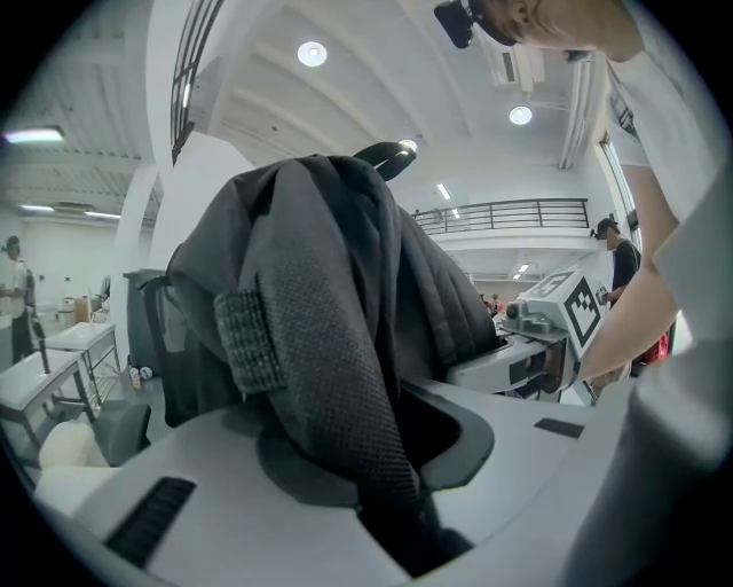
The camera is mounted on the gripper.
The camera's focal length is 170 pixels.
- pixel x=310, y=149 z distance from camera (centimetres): 465
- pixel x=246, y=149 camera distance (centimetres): 407
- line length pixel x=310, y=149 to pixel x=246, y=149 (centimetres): 221
